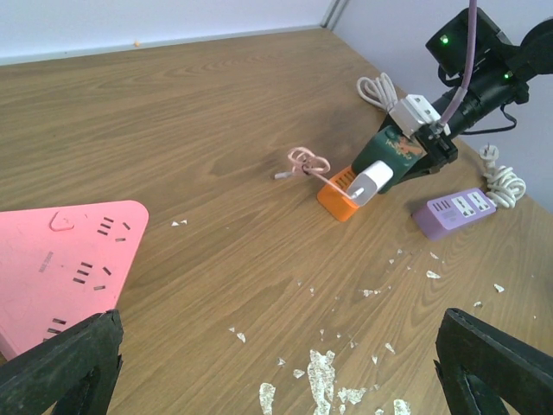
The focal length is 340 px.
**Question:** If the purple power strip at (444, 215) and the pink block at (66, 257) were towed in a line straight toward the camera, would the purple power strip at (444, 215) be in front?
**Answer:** no

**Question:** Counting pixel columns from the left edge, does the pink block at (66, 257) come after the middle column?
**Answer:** no

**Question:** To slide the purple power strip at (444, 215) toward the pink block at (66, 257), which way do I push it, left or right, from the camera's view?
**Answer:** left

